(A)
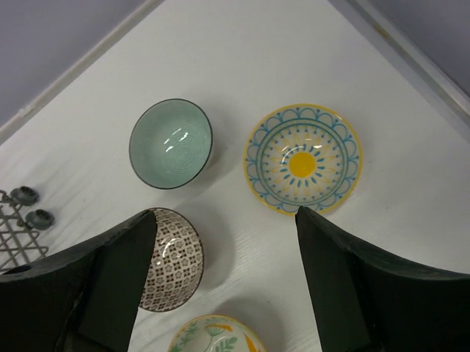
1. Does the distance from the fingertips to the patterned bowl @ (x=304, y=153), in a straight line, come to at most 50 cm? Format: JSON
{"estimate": true}
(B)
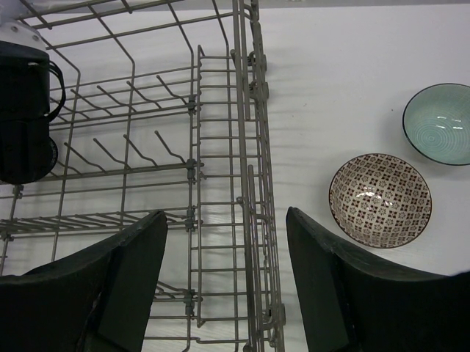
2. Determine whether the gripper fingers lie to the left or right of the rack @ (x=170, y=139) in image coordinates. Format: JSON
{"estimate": "right"}
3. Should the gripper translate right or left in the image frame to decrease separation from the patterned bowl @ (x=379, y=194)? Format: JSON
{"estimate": "right"}
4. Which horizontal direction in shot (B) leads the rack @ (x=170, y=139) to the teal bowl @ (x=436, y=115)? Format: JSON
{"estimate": "right"}
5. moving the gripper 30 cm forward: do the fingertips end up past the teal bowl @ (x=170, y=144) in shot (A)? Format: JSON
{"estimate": true}
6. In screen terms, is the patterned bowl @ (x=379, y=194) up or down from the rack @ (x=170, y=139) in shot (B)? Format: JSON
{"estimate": "down"}
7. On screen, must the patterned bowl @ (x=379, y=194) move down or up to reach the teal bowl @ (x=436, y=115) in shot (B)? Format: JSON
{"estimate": "up"}
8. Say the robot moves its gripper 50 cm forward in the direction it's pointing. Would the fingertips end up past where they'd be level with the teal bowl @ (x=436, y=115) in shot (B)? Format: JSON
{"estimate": true}
